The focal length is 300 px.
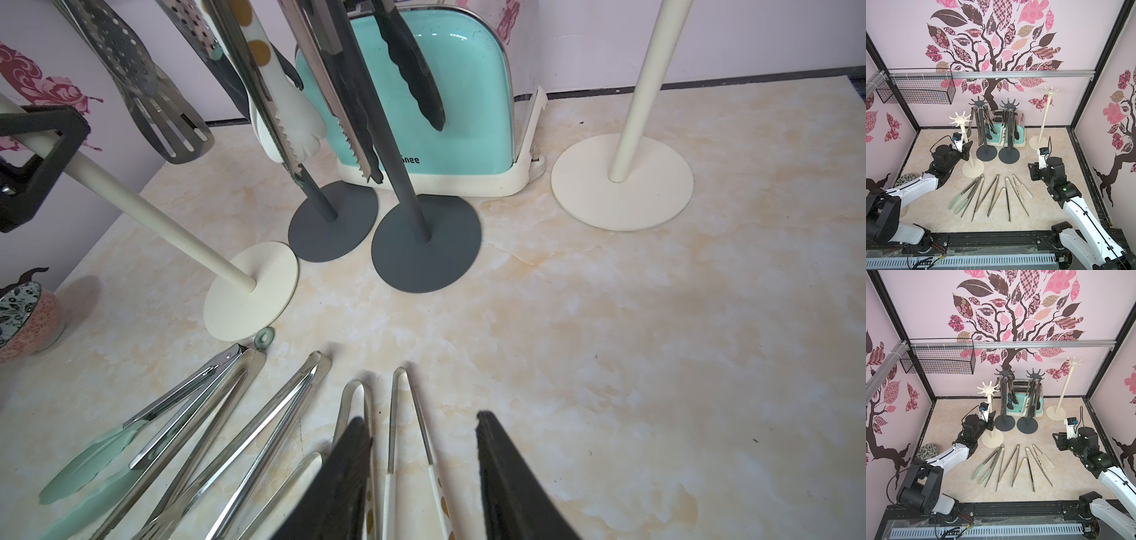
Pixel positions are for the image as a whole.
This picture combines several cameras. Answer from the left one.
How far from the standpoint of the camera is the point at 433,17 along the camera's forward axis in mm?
253

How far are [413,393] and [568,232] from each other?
0.229 m

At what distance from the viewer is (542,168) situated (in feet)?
1.232

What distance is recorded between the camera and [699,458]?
21.6 cm

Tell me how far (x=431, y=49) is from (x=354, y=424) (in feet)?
0.910

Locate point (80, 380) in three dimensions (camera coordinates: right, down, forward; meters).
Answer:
(-0.466, 0.155, 0.413)

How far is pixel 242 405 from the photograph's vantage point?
33.3 centimetres

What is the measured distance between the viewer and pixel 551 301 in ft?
0.990

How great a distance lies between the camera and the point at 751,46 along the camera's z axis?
1.256 feet

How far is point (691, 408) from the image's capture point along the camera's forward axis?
23.1cm

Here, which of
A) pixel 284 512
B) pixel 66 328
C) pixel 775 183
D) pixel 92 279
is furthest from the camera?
pixel 92 279

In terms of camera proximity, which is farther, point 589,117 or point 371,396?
point 589,117

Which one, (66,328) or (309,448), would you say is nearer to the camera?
(309,448)

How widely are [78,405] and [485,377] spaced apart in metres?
0.518

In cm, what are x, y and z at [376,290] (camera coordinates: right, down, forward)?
(-5.3, 3.3, 36.2)

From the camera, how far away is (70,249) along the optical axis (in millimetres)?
591

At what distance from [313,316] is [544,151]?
0.358 m

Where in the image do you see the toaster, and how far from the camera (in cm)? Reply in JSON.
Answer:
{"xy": [468, 106], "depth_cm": 29.0}
